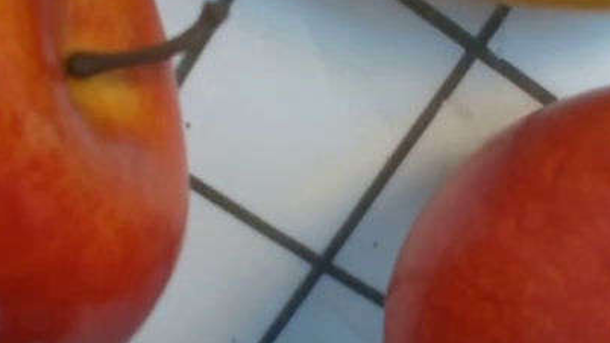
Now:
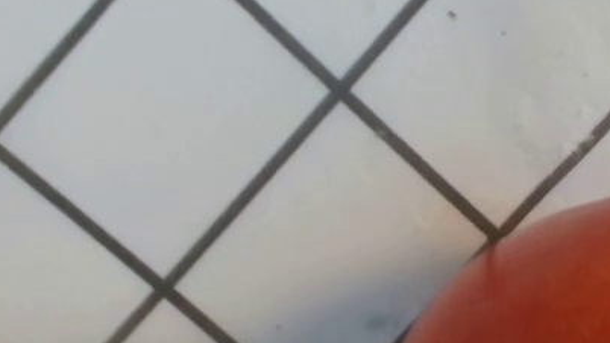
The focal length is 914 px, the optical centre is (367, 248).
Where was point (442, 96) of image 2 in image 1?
out of view
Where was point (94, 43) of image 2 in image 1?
out of view
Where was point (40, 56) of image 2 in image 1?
out of view
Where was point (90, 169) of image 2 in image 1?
out of view
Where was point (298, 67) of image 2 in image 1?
out of view
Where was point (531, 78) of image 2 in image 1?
out of view
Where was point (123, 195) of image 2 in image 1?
out of view
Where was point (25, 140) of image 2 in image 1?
out of view
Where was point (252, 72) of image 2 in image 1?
out of view
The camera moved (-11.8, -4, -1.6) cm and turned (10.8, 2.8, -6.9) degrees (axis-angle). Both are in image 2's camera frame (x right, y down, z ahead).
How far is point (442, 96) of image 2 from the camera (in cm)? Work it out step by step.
Same point in image 1: out of view, so can't triangulate
Depth ≈ 15.9 cm
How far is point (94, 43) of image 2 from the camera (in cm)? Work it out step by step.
Same point in image 1: out of view, so can't triangulate
Depth ≈ 15.7 cm
